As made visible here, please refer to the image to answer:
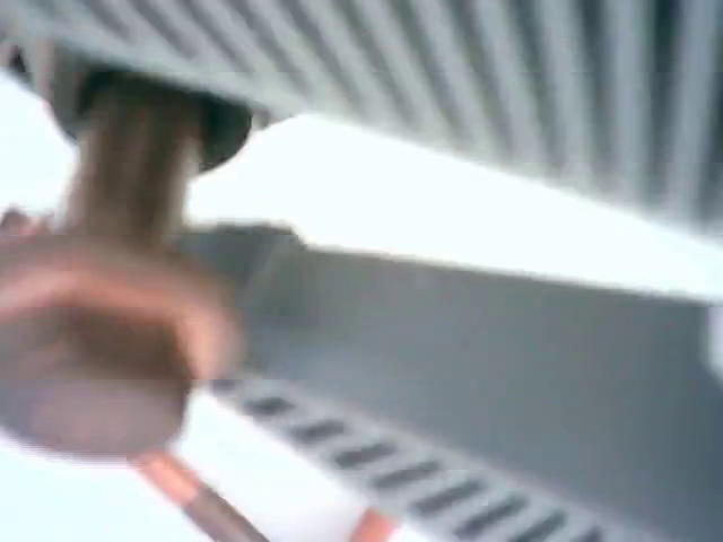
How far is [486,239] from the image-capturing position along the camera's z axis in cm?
30.4

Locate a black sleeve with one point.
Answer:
[225, 131]

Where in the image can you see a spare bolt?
(186, 501)

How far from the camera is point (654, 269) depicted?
0.295 metres

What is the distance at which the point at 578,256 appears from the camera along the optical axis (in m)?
0.298

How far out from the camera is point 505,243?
304 mm

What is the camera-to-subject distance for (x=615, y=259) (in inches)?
11.72
